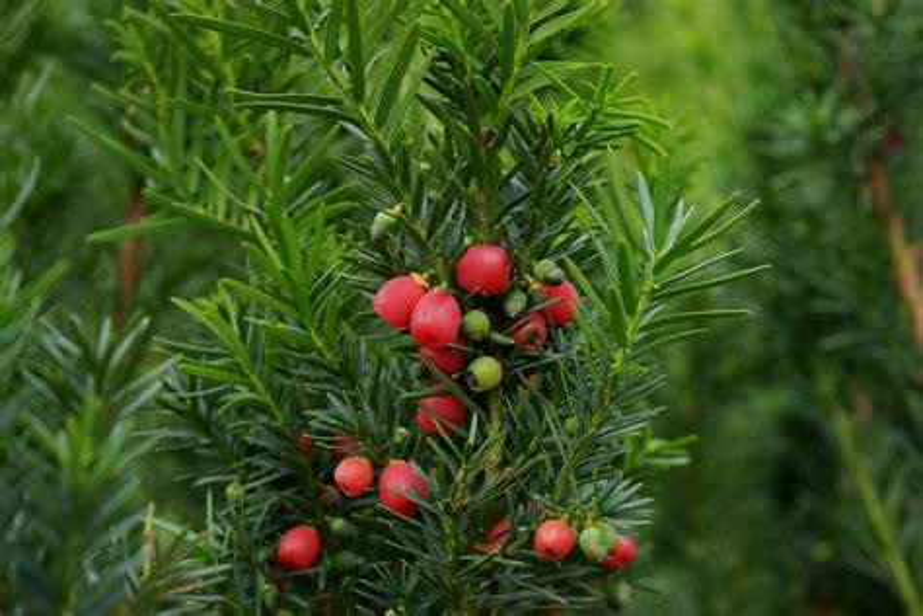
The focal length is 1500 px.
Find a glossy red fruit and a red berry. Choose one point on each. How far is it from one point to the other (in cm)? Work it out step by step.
Glossy red fruit: pixel (402, 488), depth ≈ 32.1 cm
Red berry: pixel (435, 320), depth ≈ 30.7 cm
Offset across the image ≈ 3.7 cm
Depth offset = 32.1 - 30.7 = 1.4 cm
Total distance = √(offset across the image² + depth offset²) = √(3.7² + 1.4²) = 4.0 cm
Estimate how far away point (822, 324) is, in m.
0.57
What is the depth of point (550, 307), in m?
0.33
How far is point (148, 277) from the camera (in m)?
0.53
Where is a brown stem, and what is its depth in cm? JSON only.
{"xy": [129, 254], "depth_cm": 51.4}
